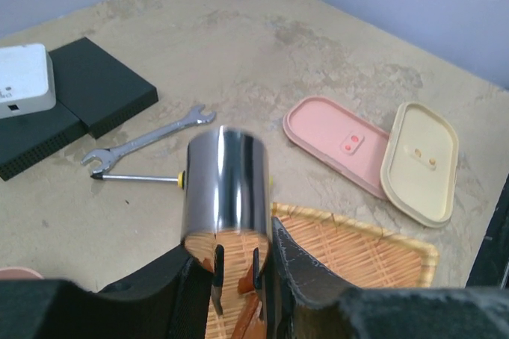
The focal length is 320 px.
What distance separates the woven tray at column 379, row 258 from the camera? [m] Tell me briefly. It's 0.299 m away.
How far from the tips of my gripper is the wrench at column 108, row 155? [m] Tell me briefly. Approximately 0.284 m.
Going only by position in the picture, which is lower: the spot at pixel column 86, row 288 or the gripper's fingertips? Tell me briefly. The spot at pixel column 86, row 288 is lower in the picture.
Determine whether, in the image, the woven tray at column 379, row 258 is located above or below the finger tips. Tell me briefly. In the image, the woven tray at column 379, row 258 is below the finger tips.
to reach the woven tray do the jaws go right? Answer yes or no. Yes
